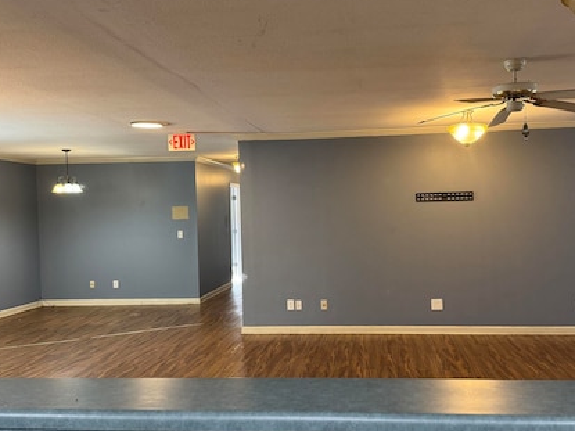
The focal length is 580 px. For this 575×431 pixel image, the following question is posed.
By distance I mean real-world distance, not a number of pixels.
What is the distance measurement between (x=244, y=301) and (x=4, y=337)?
296cm

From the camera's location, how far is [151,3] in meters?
2.47

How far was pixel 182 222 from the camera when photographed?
940 centimetres

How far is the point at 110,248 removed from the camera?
9.52 m

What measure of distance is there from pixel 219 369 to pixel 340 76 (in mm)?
2924

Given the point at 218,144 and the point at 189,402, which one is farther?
the point at 218,144

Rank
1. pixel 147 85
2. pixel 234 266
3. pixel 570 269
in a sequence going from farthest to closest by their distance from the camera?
pixel 234 266
pixel 570 269
pixel 147 85

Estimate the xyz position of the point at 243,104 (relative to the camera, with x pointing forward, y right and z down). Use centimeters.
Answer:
(481, -36, -91)

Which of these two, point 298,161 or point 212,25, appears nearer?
point 212,25

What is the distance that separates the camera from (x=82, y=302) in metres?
9.60

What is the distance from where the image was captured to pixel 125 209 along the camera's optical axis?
9.53m

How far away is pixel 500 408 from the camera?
1297mm

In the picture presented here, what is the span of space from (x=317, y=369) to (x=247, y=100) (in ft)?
8.04

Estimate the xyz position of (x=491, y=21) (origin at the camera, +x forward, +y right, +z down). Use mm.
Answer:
(2716, 960, -914)

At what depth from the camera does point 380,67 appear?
11.8ft

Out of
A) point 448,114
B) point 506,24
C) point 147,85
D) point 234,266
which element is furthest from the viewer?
point 234,266

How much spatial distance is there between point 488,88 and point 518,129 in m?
2.49

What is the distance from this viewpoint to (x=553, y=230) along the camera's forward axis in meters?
6.39

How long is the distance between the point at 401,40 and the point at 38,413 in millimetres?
2435

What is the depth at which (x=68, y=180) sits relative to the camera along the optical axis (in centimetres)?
948

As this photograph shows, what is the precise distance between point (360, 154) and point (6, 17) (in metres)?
4.62

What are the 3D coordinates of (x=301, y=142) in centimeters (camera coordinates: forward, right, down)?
(684, 17, -86)

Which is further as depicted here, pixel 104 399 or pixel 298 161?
pixel 298 161
